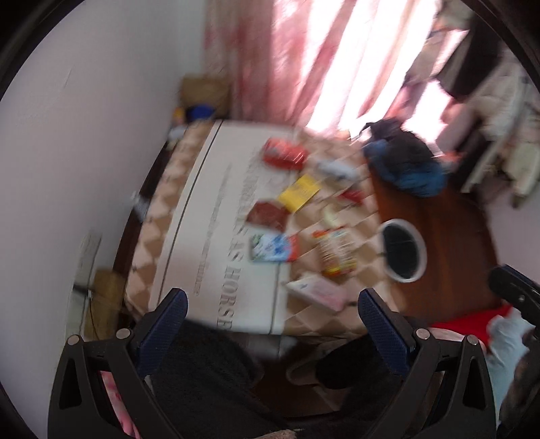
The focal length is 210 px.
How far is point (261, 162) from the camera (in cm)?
51.0
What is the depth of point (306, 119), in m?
1.078
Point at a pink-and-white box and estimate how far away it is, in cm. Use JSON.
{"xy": [317, 291], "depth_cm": 35.2}
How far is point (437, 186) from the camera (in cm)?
99.5
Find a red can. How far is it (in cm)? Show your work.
Position in the image: (284, 155)
Edge pixels: (262, 147), (305, 162)
Span in the image = √((305 - 262)² + (162 - 147)²) = 46 px
True span ≈ 10.7 cm
Distance from the camera = focal length × true span / span in the image = 210 × 10.7 / 46 = 48.8 cm
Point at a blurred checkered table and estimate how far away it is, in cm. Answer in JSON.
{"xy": [176, 189], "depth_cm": 44.7}
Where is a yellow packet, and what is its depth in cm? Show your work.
Position in the image: (299, 192)
Edge pixels: (291, 184), (308, 202)
Span in the image = √((308 - 291)² + (202 - 184)²) = 25 px
True span ≈ 5.6 cm
Distance from the camera = focal length × true span / span in the image = 210 × 5.6 / 25 = 47.0 cm
